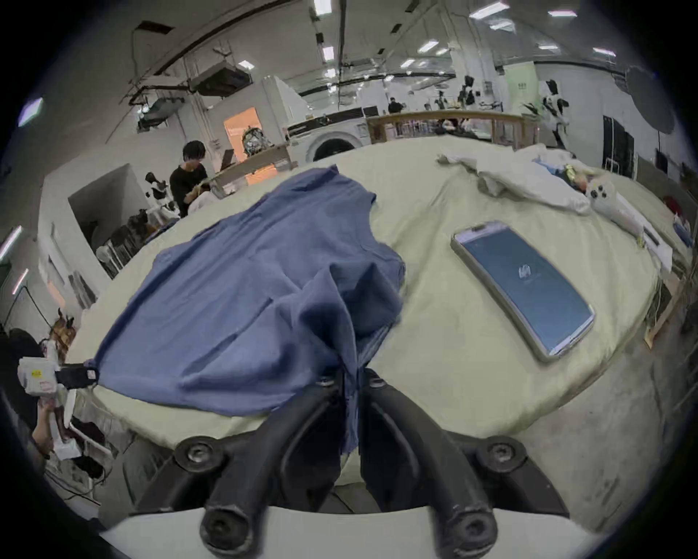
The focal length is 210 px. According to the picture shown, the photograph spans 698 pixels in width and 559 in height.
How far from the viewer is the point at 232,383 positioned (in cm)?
10.9

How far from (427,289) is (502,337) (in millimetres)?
72

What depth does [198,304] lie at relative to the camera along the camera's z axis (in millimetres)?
238

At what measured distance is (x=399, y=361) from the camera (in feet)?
0.42

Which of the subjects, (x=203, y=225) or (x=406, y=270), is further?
(x=203, y=225)

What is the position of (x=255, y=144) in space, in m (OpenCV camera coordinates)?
(-0.801, -1.159, 1.413)

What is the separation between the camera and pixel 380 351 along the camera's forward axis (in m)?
0.14

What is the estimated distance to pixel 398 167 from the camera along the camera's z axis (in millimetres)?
439

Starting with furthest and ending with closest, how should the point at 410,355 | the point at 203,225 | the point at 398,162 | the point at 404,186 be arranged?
the point at 203,225
the point at 398,162
the point at 404,186
the point at 410,355

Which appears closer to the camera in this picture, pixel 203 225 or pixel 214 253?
pixel 214 253

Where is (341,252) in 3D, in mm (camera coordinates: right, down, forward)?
(-8, -29, 219)

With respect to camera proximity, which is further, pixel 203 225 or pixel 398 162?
pixel 203 225

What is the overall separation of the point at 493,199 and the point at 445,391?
27.1 centimetres

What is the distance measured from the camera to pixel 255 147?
1426mm

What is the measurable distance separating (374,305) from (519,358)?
10.6 cm

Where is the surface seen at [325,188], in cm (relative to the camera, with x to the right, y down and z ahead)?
(-5.1, -19.4, 41.3)

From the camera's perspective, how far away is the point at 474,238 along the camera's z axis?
0.18m

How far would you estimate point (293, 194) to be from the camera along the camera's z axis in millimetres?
421

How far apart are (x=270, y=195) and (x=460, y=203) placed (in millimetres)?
396

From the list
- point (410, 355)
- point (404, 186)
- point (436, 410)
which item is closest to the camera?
point (436, 410)

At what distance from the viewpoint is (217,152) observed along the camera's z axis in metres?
4.59

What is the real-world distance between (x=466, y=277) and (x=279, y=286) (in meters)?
0.18

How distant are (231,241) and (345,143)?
138.8 cm
